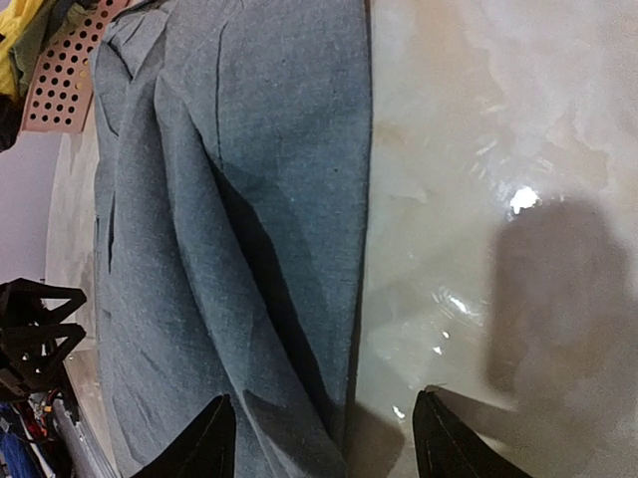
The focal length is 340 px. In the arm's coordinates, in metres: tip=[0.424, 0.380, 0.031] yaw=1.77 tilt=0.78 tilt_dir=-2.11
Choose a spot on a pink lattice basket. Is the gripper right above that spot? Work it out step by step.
Pink lattice basket: pixel (61, 92)
Spot straight below the gripper: (361, 389)
Error right in the picture ~ -0.343 m
Error up in the picture ~ 0.238 m
Picture right, in the arm's axes = (cos(yaw), sin(yaw)) = (cos(1.77), sin(1.77)) = (-0.198, 0.980)
Picture up, in the arm's axes = (-sin(yaw), cos(yaw)) = (-0.980, -0.198)
Move = error right * picture right + error up * picture up = -0.343 * (-0.198, 0.980) + 0.238 * (-0.980, -0.198) = (-0.165, -0.383) m
New position = tip + move = (0.424, 0.380) + (-0.165, -0.383) = (0.259, -0.003) m
Length of the move = sqrt((-0.165)**2 + (-0.383)**2) = 0.417 m
Lined up (within 0.02 m)? 0.417 >= 0.02, so no
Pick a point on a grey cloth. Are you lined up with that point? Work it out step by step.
Grey cloth: pixel (233, 110)
Spot straight below the gripper: (361, 389)
Error right in the picture ~ -0.046 m
Error up in the picture ~ 0.107 m
Picture right, in the arm's axes = (cos(yaw), sin(yaw)) = (cos(1.77), sin(1.77)) = (-0.198, 0.980)
Picture up, in the arm's axes = (-sin(yaw), cos(yaw)) = (-0.980, -0.198)
Move = error right * picture right + error up * picture up = -0.046 * (-0.198, 0.980) + 0.107 * (-0.980, -0.198) = (-0.096, -0.066) m
New position = tip + move = (0.424, 0.380) + (-0.096, -0.066) = (0.328, 0.314) m
Length of the move = sqrt((-0.096)**2 + (-0.066)**2) = 0.116 m
Lined up (within 0.02 m)? 0.116 >= 0.02, so no
